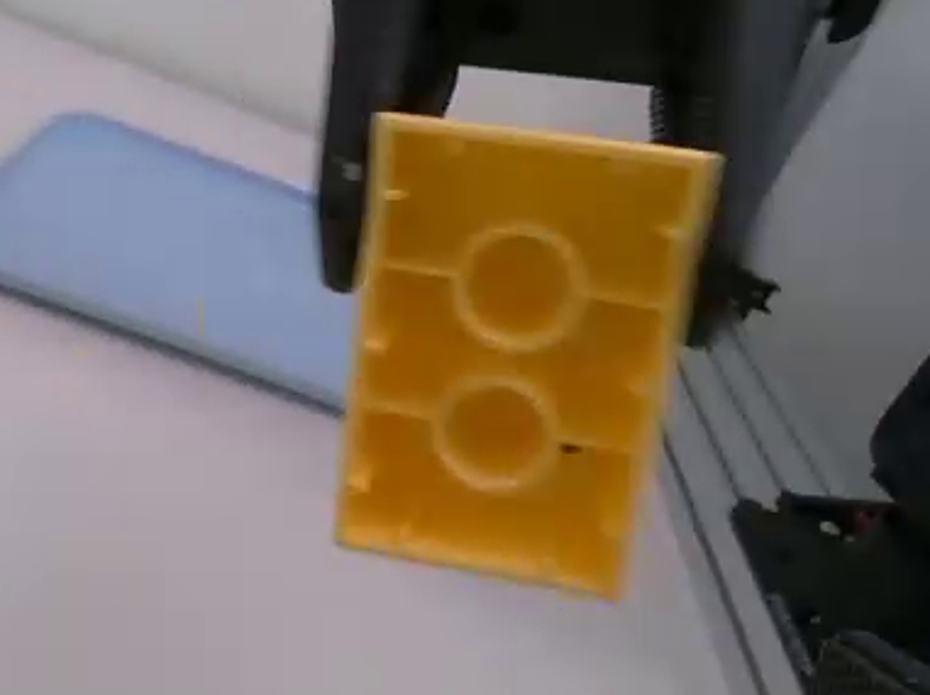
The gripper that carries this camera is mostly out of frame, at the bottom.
How should I move, left or right, to get my gripper in line with the held yellow block? Right
